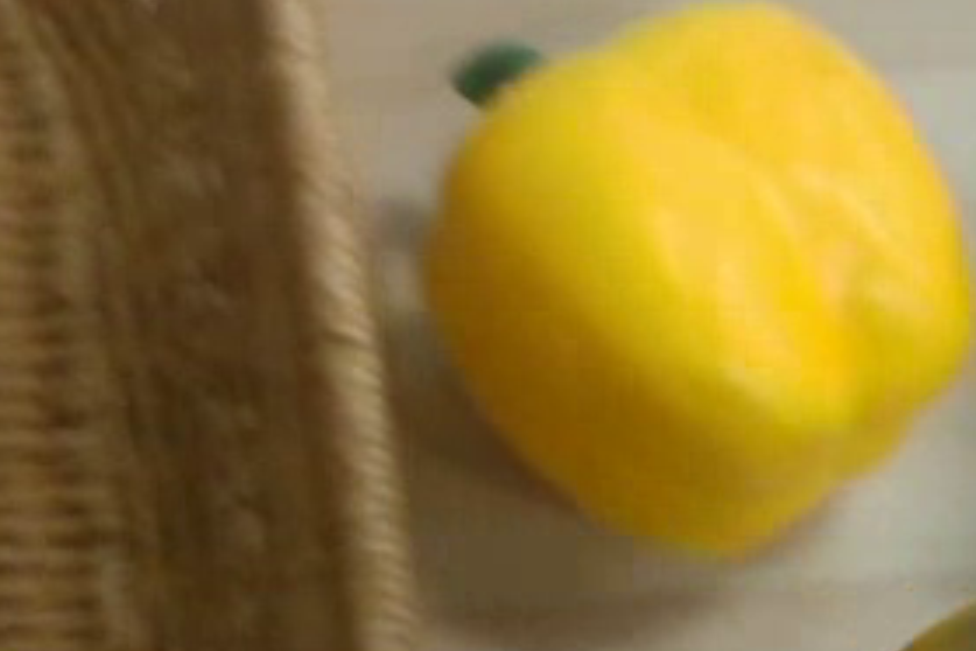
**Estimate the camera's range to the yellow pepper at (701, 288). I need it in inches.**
about 12.0 inches

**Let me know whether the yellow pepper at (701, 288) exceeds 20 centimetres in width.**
nope

